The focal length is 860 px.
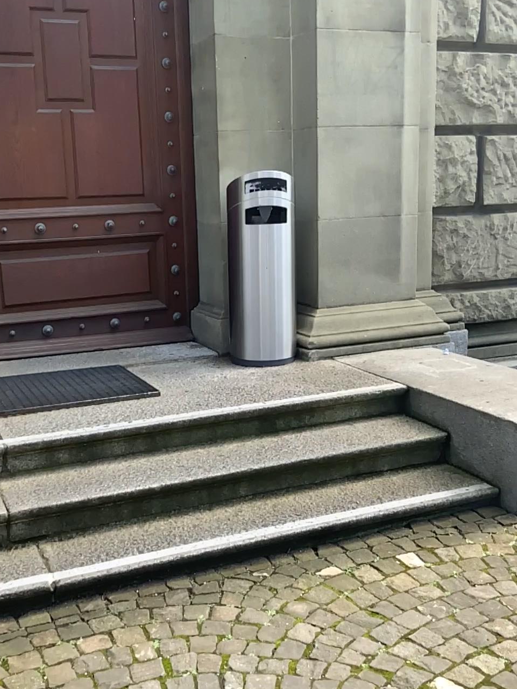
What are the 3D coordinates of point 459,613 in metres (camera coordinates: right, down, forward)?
(0.66, 0.88, 2.82)

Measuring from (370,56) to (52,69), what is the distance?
1.79m

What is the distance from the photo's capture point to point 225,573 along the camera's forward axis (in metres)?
3.13

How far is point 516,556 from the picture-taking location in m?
3.22

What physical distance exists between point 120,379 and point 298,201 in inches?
59.0

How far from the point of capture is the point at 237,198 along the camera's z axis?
4705 mm

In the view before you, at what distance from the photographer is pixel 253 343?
4.68 metres

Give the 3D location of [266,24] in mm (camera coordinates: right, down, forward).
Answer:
(42, -1792, 4821)

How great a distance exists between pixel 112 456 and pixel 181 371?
2.88ft

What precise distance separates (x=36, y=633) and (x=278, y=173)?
116 inches

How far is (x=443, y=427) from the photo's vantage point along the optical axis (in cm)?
412

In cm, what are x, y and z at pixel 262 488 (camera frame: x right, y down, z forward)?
(1, 60, 361)

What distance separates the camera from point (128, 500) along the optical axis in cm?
348

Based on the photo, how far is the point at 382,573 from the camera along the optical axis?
122 inches

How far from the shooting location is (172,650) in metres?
2.65

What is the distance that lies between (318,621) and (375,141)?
3032mm

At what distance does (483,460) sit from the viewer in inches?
150

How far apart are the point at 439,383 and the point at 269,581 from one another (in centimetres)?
150
